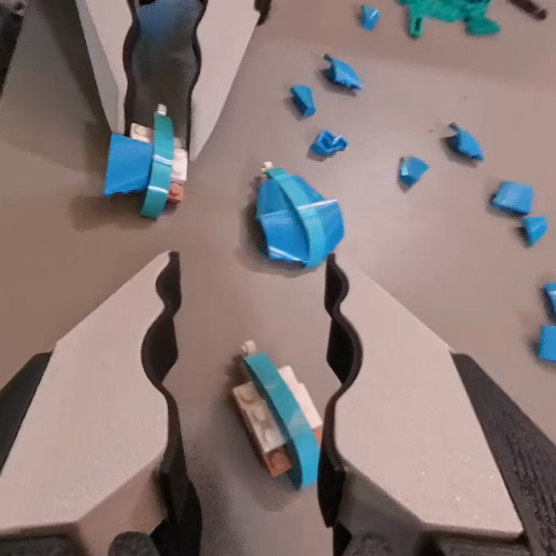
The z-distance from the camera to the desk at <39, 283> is 163 millimetres.
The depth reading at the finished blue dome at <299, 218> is 188 millimetres.
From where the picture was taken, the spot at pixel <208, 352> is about 170 millimetres away.
